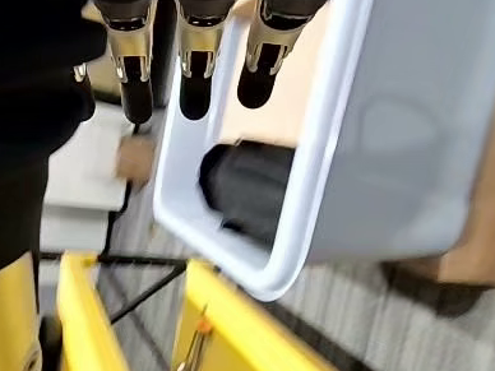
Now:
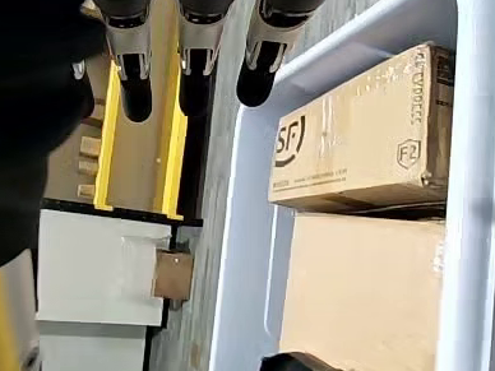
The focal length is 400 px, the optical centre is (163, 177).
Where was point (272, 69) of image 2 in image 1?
on the gripper
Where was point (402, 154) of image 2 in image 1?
out of view
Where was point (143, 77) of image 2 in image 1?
on the gripper
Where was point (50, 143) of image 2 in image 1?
on the gripper
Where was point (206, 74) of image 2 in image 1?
on the gripper
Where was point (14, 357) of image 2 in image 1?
on the gripper
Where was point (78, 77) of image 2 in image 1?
on the gripper
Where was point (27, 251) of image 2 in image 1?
on the gripper
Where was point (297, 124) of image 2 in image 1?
out of view
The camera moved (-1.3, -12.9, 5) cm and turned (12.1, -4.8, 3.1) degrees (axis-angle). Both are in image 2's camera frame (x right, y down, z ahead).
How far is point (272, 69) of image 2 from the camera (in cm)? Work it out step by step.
Match in image 1: it moves with the camera, so can't triangulate
Depth ≈ 15.0 cm
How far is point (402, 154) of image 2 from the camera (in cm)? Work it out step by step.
Match in image 1: out of view, so can't triangulate
Depth ≈ 32.3 cm
